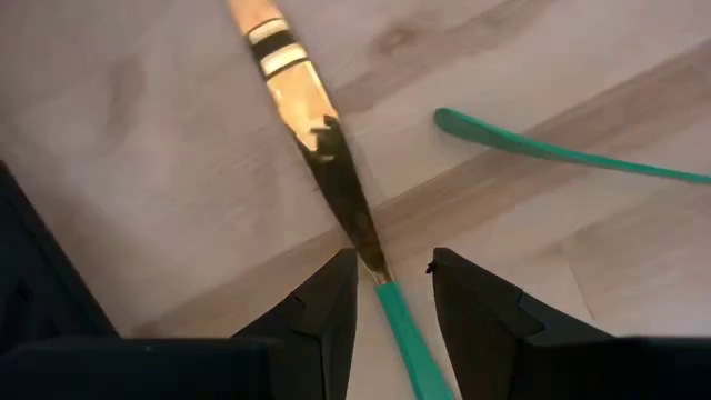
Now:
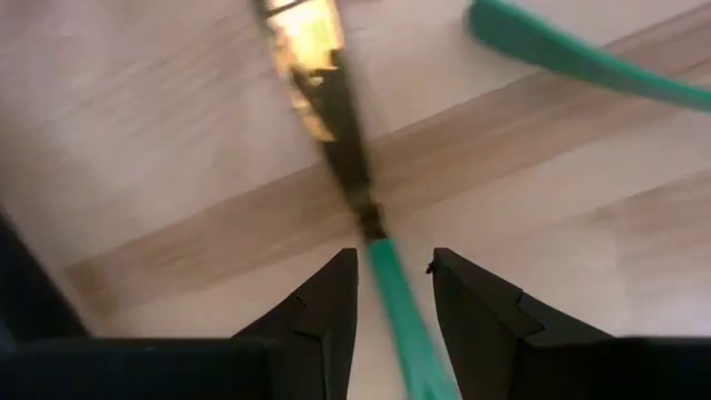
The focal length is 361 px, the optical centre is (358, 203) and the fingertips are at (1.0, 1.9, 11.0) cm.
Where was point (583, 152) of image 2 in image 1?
[533, 202]
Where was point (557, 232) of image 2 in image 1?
[524, 264]
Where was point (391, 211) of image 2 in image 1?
[393, 259]
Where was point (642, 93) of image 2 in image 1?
[563, 160]
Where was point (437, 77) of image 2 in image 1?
[418, 158]
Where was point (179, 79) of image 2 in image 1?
[228, 173]
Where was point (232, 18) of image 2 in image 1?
[267, 128]
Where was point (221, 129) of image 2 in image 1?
[260, 207]
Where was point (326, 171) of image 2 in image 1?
[340, 233]
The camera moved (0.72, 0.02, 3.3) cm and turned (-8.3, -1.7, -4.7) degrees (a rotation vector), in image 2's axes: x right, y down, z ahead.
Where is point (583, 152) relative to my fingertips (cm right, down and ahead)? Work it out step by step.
Match in image 1: (533, 202)
Lens distortion: small
Without the rotation = (533, 202) rotated by (8.3, 1.7, 4.7) degrees = (550, 164)
Shift in x = 550 - 583 = -33 px
Pixels from centre = 550 - 358 = 192 px
Depth = (focal length * move right - pixels from centre * move ahead) / shift = (361 * 0.72 - 192 * 3.3) / (-33) = (259.92 - 633.6) / (-33) = -373.68 / (-33) = 11.3 cm
Right of the camera = (x - centre x) * depth / focal length = (583 - 358) * 11.3 / 361 = 7.0 cm
Down from the camera = (y - centre y) * depth / focal length = (152 - 203) * 11.3 / 361 = -1.6 cm
From the fingertips = (right, down, depth) - fingertips = (7.0, -1.6, 11.3) - (1.0, 1.9, 11.0) = (6.0, -3.5, 0.3) cm
Between the fingers? no
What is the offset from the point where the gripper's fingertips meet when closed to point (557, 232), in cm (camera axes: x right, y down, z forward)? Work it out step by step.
Match in image 1: (524, 264)
Lens distortion: small
Without the rotation = (524, 264) rotated by (8.3, 1.7, 4.7) degrees = (531, 225)
Shift in x = 531 - 557 = -26 px
Pixels from centre = 531 - 358 = 173 px
Depth = (focal length * move right - pixels from centre * move ahead) / shift = (361 * 0.72 - 173 * 3.3) / (-26) = (259.92 - 570.9) / (-26) = -310.98 / (-26) = 12.0 cm
Right of the camera = (x - centre x) * depth / focal length = (557 - 358) * 12.0 / 361 = 6.6 cm
Down from the camera = (y - centre y) * depth / focal length = (232 - 203) * 12.0 / 361 = 1.0 cm
From the fingertips = (right, down, depth) - fingertips = (6.6, 1.0, 12.0) - (1.0, 1.9, 11.0) = (5.6, -0.9, 1.0) cm
Between the fingers? no
